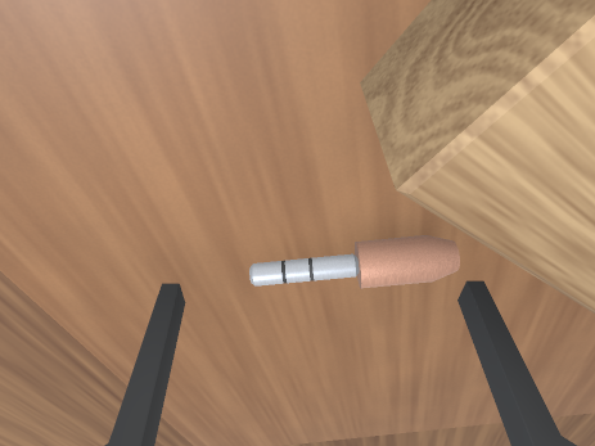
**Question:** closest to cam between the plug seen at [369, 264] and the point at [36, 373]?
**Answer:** The plug seen at [369, 264]

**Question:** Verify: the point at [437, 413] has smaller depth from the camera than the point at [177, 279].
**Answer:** Nope

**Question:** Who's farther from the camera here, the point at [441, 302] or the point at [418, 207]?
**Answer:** The point at [441, 302]

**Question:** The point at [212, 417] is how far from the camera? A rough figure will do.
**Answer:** Approx. 20cm

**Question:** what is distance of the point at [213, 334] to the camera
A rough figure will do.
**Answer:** Approx. 15cm

